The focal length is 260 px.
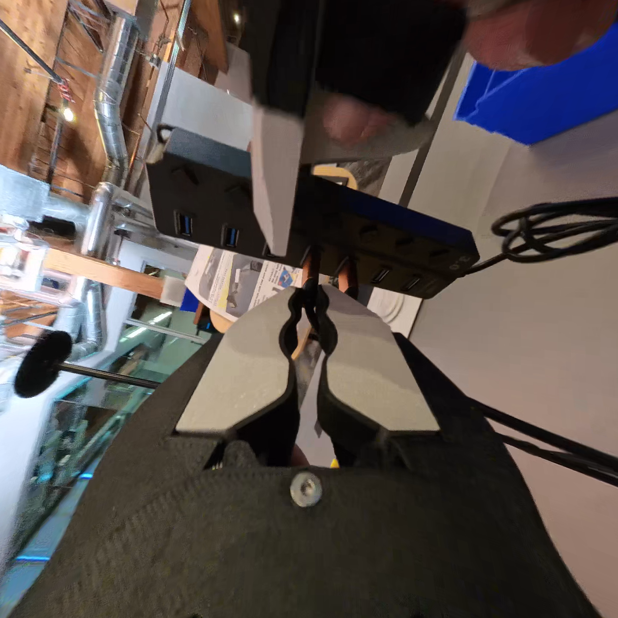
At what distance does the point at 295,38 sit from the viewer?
6.3cm

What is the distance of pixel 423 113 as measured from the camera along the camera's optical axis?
0.080 meters

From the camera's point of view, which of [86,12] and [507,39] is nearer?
[507,39]

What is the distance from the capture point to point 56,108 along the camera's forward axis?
2.783m

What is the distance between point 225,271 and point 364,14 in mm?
494

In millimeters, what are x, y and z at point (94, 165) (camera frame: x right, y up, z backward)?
(-2797, 1871, -3376)

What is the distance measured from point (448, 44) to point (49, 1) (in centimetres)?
384.6

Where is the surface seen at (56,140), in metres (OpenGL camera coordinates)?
(-2.251, 1.497, -2.308)

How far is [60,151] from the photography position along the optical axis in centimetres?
314.6

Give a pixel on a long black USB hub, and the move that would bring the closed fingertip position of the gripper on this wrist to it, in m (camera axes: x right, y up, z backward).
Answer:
[384,234], offset (0.039, 0.028, 0.010)

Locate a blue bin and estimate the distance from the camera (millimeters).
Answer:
[551, 100], 247 millimeters

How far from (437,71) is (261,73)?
51mm

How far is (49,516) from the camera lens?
13.790 feet

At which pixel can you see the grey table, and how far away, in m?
(501, 368), 0.269 m

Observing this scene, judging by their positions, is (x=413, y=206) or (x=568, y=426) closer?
(x=568, y=426)

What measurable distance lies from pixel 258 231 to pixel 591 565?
305 mm

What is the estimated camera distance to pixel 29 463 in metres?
2.676

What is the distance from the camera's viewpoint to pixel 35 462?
9.012 feet

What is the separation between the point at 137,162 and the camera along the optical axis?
3746 millimetres

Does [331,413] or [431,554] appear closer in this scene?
[431,554]
